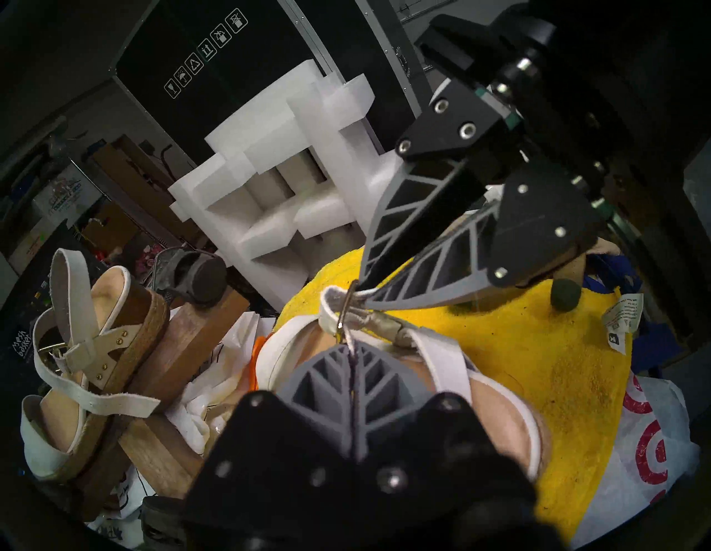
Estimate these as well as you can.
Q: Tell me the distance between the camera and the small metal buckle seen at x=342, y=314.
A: The camera is 0.122 metres from the small metal buckle seen at x=342, y=314.
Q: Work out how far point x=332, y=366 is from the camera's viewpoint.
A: 0.099 metres.
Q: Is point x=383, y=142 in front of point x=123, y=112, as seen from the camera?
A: Yes
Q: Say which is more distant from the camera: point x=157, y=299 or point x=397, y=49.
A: The farther one is point x=397, y=49.
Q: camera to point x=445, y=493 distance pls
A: About 0.041 metres.
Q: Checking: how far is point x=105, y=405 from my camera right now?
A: I'd estimate 0.160 metres.
